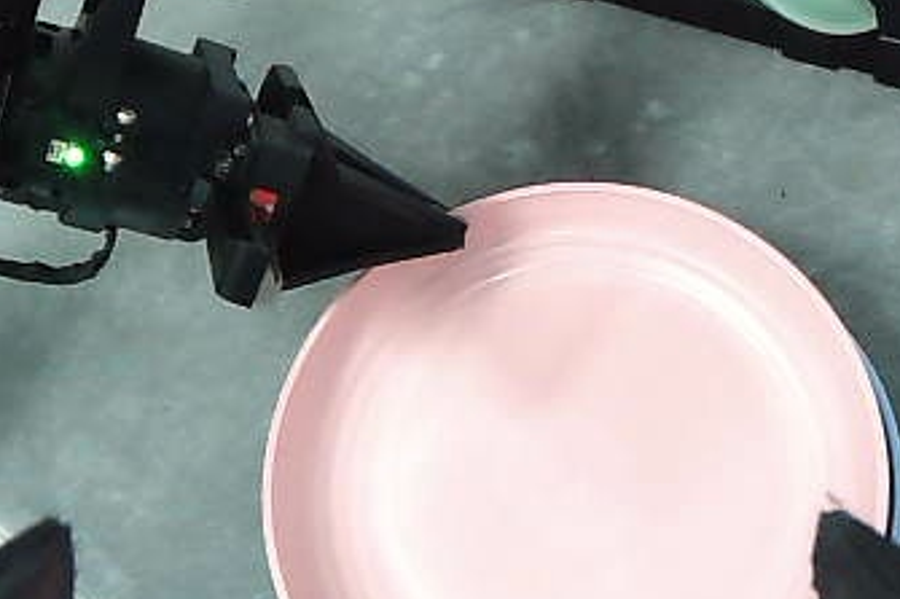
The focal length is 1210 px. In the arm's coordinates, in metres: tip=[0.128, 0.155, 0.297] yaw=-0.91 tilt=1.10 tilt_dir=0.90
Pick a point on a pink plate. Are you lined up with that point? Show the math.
Pink plate: at (587, 482)
Going straight down, the gripper lands: below the image
Offset right in the image ≈ -0.065 m
Offset up in the image ≈ 0.154 m
Image right, in the arm's axes = (cos(yaw), sin(yaw)) = (cos(-0.91), sin(-0.91)) = (0.614, -0.790)
Image up, in the arm's axes = (-sin(yaw), cos(yaw)) = (0.790, 0.614)
Move = offset right * image right + offset up * image up = -0.065 * (0.614, -0.790) + 0.154 * (0.790, 0.614) = (0.082, 0.146) m
New position = tip + move = (0.128, 0.155) + (0.082, 0.146) = (0.210, 0.301) m
Distance to move = sqrt(0.082^2 + 0.146^2) = 0.167 m
Lined up (within 0.02 m)? 0.167 >= 0.02, so no
